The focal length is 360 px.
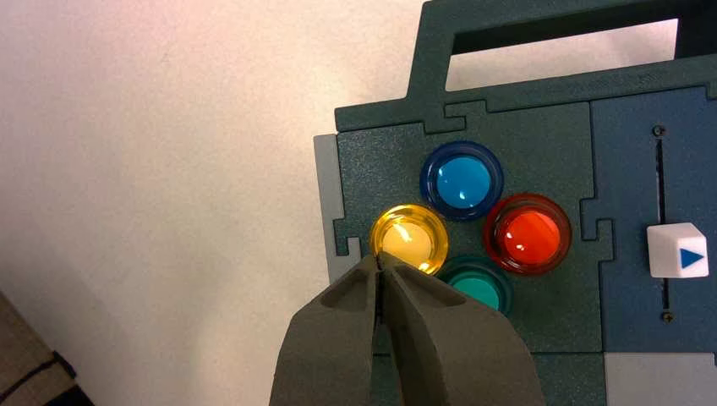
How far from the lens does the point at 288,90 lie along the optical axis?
0.244 m

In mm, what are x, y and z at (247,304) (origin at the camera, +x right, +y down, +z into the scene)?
(-80, 77, 264)

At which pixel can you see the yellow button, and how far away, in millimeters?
[409,238], 148 millimeters

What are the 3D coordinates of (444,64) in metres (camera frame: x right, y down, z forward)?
(0.036, -0.056, 0.148)

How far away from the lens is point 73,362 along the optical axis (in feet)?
0.985

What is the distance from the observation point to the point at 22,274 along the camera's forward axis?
0.301m

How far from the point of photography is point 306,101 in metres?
0.242

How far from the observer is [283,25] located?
0.788 feet

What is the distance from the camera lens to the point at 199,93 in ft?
0.838

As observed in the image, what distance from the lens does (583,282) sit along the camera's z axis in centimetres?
14.3

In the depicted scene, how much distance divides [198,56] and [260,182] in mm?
100

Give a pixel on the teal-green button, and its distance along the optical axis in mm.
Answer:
(477, 286), 144 mm

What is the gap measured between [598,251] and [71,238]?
1.173 feet

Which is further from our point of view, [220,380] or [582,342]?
[220,380]

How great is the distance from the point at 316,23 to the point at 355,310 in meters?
0.209

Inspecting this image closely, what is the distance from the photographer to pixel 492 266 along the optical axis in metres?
0.147

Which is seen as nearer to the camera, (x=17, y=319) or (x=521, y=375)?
(x=521, y=375)

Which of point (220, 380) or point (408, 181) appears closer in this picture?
point (408, 181)

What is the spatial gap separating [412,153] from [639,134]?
85 mm
